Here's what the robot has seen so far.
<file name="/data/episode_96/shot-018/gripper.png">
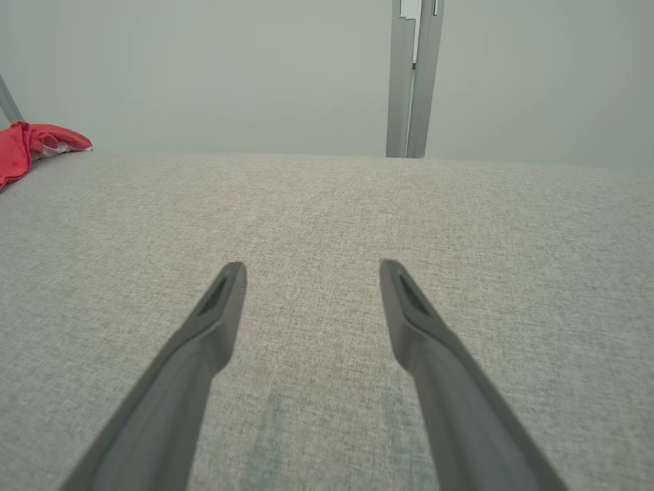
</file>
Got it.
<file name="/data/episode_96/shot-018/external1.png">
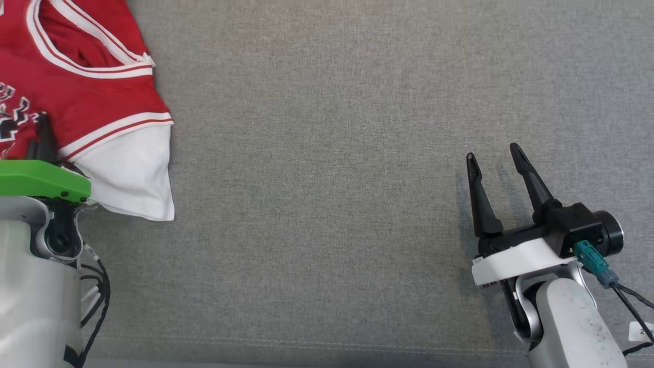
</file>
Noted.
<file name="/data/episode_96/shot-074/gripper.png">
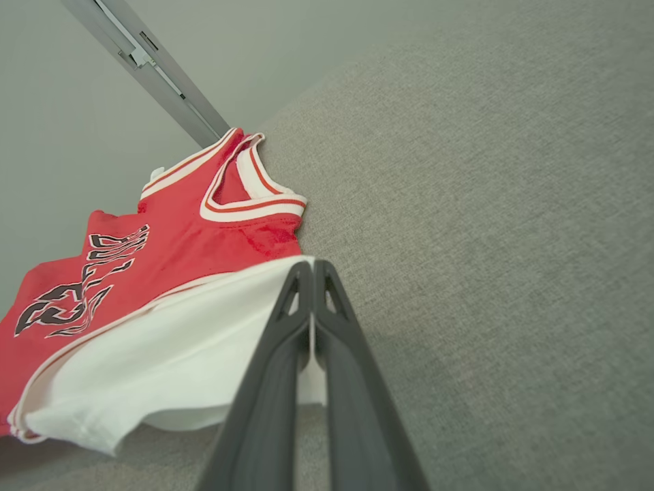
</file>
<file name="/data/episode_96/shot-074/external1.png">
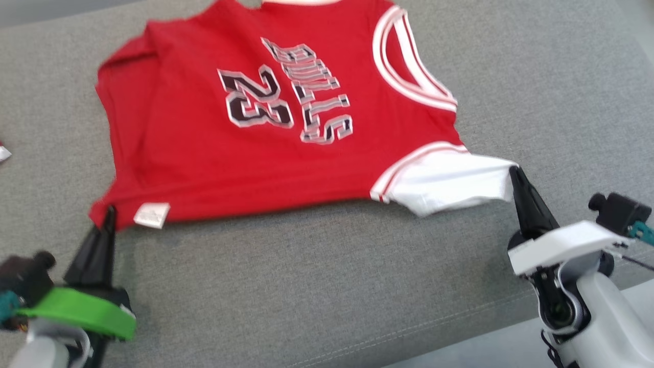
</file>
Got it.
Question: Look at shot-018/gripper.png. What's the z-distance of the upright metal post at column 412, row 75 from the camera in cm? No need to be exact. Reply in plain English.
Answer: Depth: 53 cm.

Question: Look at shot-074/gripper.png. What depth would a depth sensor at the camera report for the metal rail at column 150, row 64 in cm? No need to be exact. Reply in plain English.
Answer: It's roughly 53 cm from the lens.

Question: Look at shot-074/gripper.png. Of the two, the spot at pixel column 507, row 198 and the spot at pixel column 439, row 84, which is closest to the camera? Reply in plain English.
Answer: The spot at pixel column 507, row 198 is nearer.

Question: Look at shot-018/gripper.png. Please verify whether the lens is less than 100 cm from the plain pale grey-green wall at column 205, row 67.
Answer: Yes.

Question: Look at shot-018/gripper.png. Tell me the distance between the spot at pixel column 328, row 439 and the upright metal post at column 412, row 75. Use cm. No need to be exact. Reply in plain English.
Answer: Estimated: 55 cm.

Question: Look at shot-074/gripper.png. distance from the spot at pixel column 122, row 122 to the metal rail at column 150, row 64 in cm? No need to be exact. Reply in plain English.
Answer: I'd say 12 cm.

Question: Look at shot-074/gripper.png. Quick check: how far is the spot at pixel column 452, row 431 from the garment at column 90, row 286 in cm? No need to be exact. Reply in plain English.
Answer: Straight line: 26 cm.

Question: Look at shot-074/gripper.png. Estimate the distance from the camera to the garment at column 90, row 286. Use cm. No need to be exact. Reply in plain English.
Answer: Depth: 24 cm.

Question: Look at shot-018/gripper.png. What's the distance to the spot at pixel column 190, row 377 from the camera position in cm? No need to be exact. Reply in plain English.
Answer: The depth is 7 cm.

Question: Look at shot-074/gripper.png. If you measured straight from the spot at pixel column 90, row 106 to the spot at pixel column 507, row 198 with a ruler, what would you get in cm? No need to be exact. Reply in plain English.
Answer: Looks like 65 cm.

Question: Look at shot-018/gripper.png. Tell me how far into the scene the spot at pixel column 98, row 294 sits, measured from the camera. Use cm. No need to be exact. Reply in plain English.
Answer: That's 19 cm.

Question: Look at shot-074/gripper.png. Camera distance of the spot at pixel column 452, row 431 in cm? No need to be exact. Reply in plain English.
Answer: Around 12 cm.

